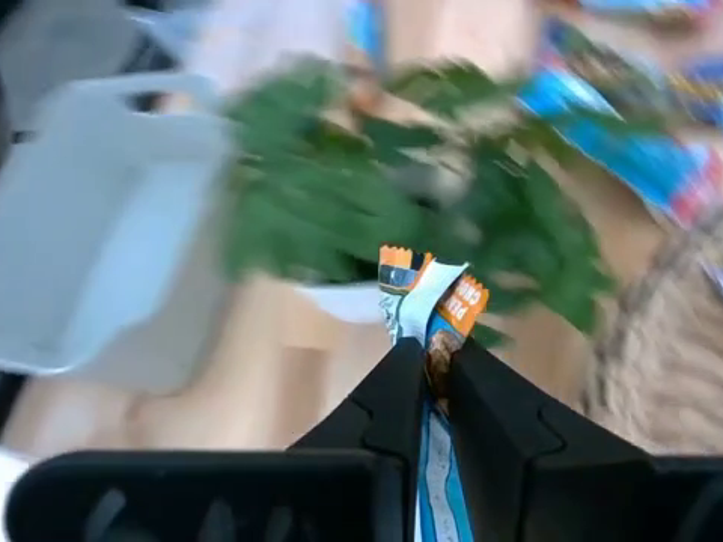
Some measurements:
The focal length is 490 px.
**Question:** I want the one farther from the camera, the spot at [506, 193] or the spot at [101, 366].
**Answer:** spot at [101, 366]

**Question:** Measured from the camera, is the spot at [600, 56] farther than the spot at [523, 179]? (yes/no)
**Answer:** Yes

**Question:** How much distance lies between the spot at [235, 33] and the spot at [101, 366], point to point (centimetres)? Number only.
**Answer:** 35.2

**Question:** The spot at [235, 33] or the spot at [500, 432], farther from camera?
**Answer:** spot at [235, 33]

**Question:** What's the range from the camera to the spot at [189, 339] (centimetres)? Number only.
**Answer:** 28.6

